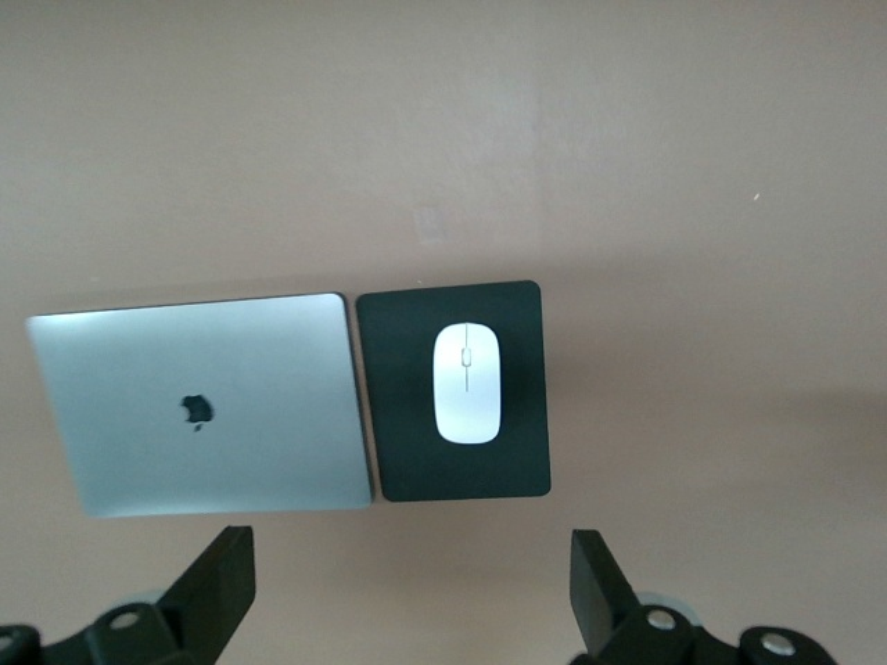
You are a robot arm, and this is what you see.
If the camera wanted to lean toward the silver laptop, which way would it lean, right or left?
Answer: left
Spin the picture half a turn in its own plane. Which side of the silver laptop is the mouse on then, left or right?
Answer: left
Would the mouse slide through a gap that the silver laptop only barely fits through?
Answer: yes
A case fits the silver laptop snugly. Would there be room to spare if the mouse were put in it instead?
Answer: yes
